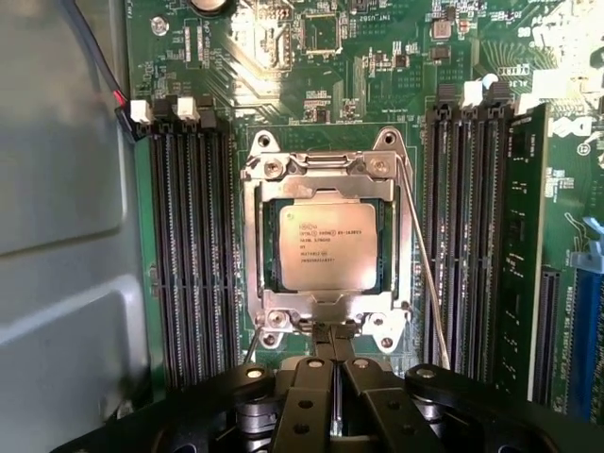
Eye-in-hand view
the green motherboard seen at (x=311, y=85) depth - 16 centimetres
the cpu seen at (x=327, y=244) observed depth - 16 centimetres
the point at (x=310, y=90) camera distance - 16 centimetres
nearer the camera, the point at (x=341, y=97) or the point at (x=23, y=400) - the point at (x=23, y=400)
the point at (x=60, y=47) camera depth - 13 centimetres
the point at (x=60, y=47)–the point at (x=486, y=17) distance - 17 centimetres
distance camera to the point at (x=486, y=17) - 15 centimetres
